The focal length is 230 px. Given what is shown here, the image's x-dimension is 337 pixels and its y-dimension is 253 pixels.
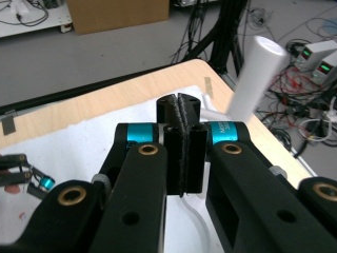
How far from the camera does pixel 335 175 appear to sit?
1.112m

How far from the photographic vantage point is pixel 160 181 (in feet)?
0.201

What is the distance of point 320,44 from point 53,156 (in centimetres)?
167.5

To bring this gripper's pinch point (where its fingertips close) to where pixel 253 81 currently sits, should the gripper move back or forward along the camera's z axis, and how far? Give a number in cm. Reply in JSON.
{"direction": "forward", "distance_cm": 4.1}

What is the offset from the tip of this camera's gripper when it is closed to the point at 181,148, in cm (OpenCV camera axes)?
(0.2, 0.3, -2.1)

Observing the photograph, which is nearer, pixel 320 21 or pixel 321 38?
pixel 321 38

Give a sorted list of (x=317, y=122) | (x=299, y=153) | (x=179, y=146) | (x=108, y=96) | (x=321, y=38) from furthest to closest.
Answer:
(x=321, y=38) > (x=317, y=122) > (x=299, y=153) > (x=108, y=96) > (x=179, y=146)

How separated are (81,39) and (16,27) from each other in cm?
46.0

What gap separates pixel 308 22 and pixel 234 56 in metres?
1.136

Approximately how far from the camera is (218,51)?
131.1cm

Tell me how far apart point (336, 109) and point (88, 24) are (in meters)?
1.684

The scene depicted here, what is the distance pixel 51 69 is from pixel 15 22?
1.765 feet

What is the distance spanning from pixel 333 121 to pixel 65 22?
181.6 cm

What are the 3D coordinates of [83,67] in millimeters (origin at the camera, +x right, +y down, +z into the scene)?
(-564, -395, 1491)

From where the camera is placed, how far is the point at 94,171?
1.187 ft

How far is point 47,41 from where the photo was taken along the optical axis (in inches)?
64.47

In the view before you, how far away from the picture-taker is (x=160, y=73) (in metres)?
0.528

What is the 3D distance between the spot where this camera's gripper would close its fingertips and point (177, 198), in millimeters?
250

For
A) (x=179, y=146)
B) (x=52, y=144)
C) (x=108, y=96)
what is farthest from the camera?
(x=108, y=96)

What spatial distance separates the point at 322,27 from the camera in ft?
6.252

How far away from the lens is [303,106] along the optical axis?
132.2 centimetres

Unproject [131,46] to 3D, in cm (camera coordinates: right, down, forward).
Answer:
(-27.0, -57.0, 162.8)

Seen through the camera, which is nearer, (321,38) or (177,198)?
(177,198)

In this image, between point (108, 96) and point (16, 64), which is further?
point (16, 64)

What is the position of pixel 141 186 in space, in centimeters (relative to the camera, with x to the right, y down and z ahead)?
(-0.7, 1.6, 5.9)

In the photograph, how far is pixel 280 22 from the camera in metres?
1.939

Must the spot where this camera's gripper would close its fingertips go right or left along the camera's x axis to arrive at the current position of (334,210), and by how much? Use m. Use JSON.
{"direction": "right", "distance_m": 0.035}
